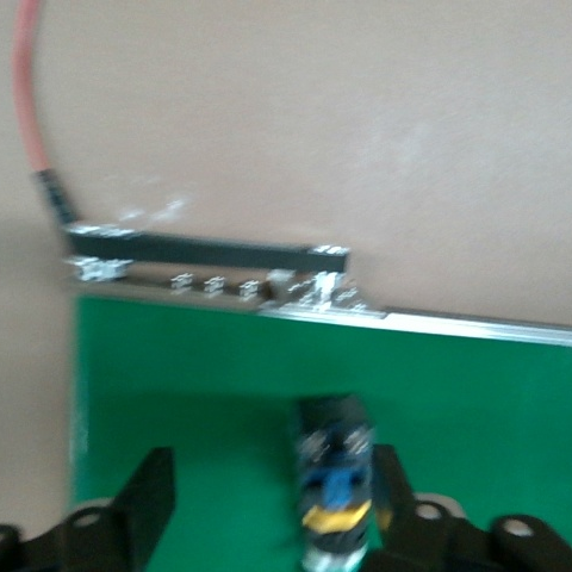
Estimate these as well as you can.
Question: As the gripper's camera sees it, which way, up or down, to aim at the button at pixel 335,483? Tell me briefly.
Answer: Down, in the camera frame.

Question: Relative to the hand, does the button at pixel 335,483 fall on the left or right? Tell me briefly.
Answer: Right, as far as I can tell.

